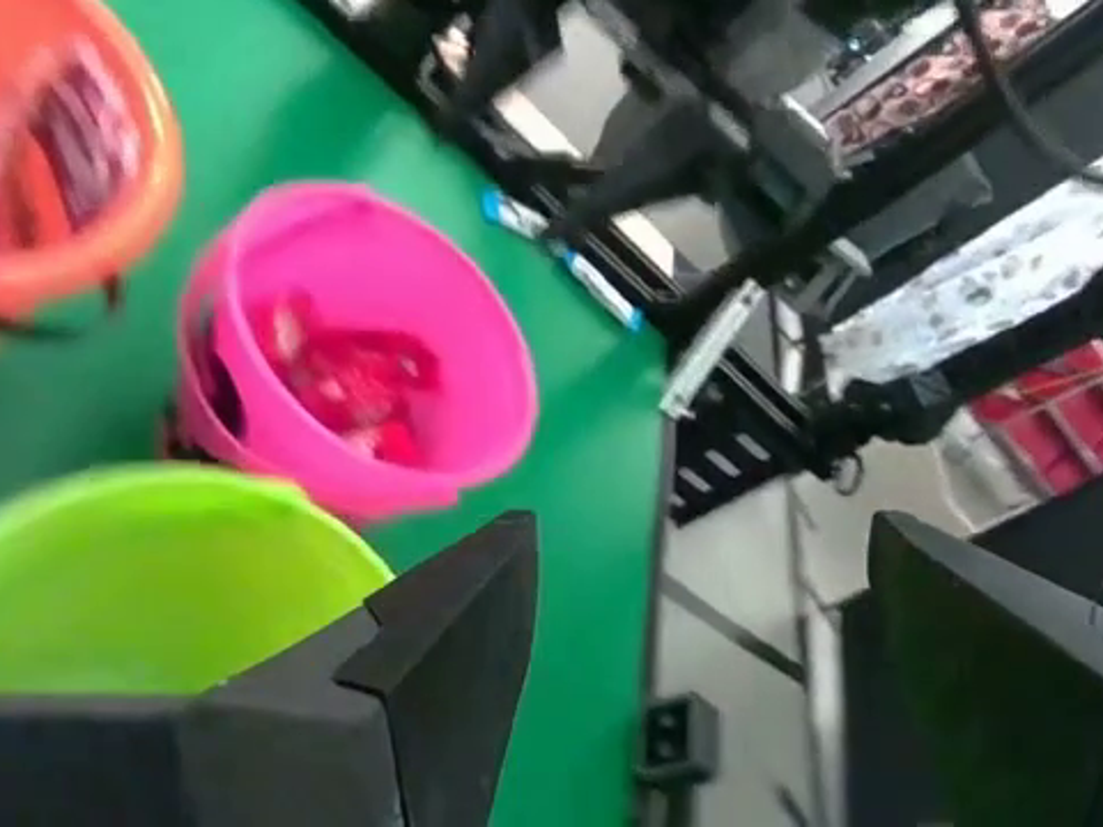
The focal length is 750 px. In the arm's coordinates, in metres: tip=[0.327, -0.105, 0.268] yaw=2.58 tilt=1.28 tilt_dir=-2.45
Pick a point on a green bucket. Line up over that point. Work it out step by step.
Green bucket: pixel (148, 575)
Spot straight below the gripper: below the picture
Gap right in the picture ~ -0.037 m
Gap up in the picture ~ 0.075 m
Picture right, in the arm's axes = (cos(yaw), sin(yaw)) = (cos(2.58), sin(2.58)) = (-0.846, 0.533)
Picture up, in the arm's axes = (-sin(yaw), cos(yaw)) = (-0.533, -0.846)
Move = gap right * picture right + gap up * picture up = -0.037 * (-0.846, 0.533) + 0.075 * (-0.533, -0.846) = (-0.009, -0.083) m
New position = tip + move = (0.327, -0.105) + (-0.009, -0.083) = (0.318, -0.188) m
Distance to move = sqrt((-0.009)**2 + (-0.083)**2) = 0.083 m
Lined up to begin with (within 0.02 m)? 0.083 >= 0.02, so no
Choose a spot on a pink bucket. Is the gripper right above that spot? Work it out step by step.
Pink bucket: pixel (322, 240)
Spot straight below the gripper: below the picture
Gap right in the picture ~ -0.046 m
Gap up in the picture ~ 0.240 m
Picture right, in the arm's axes = (cos(yaw), sin(yaw)) = (cos(2.58), sin(2.58)) = (-0.846, 0.533)
Picture up, in the arm's axes = (-sin(yaw), cos(yaw)) = (-0.533, -0.846)
Move = gap right * picture right + gap up * picture up = -0.046 * (-0.846, 0.533) + 0.240 * (-0.533, -0.846) = (-0.089, -0.228) m
New position = tip + move = (0.327, -0.105) + (-0.089, -0.228) = (0.238, -0.333) m
Distance to move = sqrt((-0.089)**2 + (-0.228)**2) = 0.245 m
Lined up (within 0.02 m)? 0.245 >= 0.02, so no
